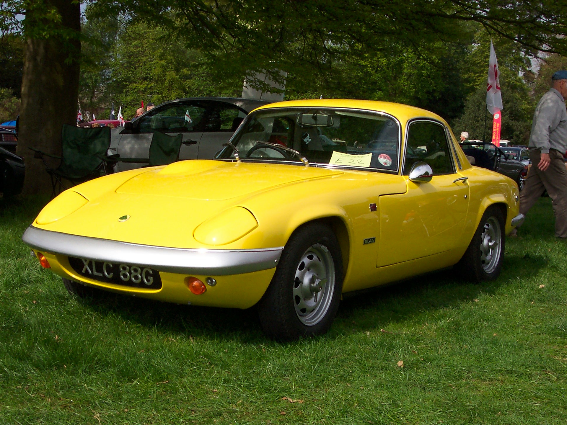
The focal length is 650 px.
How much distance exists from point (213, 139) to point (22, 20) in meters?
3.69

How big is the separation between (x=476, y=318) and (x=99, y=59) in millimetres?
7199

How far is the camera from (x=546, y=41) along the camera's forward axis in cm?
1087

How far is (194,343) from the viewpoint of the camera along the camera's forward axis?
11.6 ft

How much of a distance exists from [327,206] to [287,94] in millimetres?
7410

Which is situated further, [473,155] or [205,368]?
[473,155]

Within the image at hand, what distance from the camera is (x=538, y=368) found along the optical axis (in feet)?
11.6

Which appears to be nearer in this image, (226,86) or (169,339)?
(169,339)

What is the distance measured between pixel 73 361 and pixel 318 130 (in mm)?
2423

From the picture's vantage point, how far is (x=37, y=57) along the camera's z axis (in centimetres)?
844

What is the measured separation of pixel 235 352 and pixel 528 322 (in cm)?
213

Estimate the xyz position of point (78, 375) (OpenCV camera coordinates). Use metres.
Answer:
(-0.95, 0.76, 3.03)

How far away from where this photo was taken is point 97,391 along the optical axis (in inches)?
113

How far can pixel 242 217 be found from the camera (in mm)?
3376

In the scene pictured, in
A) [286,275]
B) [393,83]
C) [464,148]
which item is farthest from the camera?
[393,83]

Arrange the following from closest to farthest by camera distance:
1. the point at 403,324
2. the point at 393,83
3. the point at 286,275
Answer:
the point at 286,275, the point at 403,324, the point at 393,83

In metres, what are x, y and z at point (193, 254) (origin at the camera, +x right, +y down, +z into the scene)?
(-0.45, 0.21, 3.22)

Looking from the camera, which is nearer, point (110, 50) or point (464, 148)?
point (110, 50)

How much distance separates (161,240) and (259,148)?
67.3 inches

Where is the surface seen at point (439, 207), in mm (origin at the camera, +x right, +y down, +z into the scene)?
(1122, -39, 4687)

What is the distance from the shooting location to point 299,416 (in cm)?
280

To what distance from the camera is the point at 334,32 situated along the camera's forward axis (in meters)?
9.41

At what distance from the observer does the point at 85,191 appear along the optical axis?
416 cm
